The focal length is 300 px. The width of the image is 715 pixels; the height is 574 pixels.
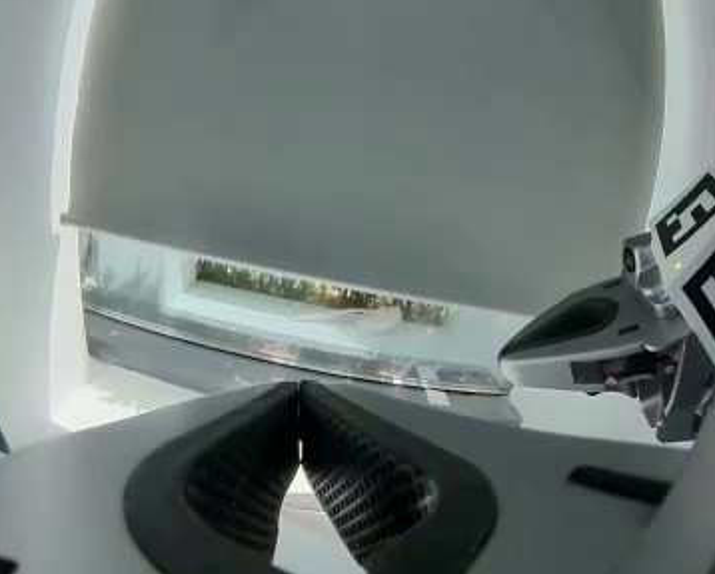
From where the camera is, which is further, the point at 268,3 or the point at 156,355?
the point at 156,355

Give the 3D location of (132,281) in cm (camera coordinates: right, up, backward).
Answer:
(-56.2, -0.2, -63.4)

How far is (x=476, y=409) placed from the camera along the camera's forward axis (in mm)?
595

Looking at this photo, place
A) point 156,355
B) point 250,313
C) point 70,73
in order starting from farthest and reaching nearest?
point 250,313
point 156,355
point 70,73

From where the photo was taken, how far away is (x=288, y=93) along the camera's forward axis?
25.9cm

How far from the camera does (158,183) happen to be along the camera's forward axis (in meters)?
0.28

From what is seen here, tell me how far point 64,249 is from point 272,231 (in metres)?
0.32

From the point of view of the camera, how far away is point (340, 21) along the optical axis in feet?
0.77

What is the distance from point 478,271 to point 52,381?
61.8 centimetres

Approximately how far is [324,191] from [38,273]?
0.39 metres

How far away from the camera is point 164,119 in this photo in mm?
253

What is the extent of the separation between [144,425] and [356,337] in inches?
26.70

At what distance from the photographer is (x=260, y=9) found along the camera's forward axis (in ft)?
0.72

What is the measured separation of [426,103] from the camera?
0.28 metres

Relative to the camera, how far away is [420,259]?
331 millimetres

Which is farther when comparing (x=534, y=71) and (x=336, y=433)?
(x=534, y=71)

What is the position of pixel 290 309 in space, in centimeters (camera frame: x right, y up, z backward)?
(-18.5, -6.4, -83.4)

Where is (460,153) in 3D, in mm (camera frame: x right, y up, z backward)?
(113, 138, -298)

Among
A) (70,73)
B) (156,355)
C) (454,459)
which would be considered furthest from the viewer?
(156,355)

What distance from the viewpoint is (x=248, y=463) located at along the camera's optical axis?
0.262ft

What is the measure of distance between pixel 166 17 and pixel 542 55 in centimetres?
43.0

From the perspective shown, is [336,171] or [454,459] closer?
[454,459]

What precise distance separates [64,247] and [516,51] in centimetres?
63.4
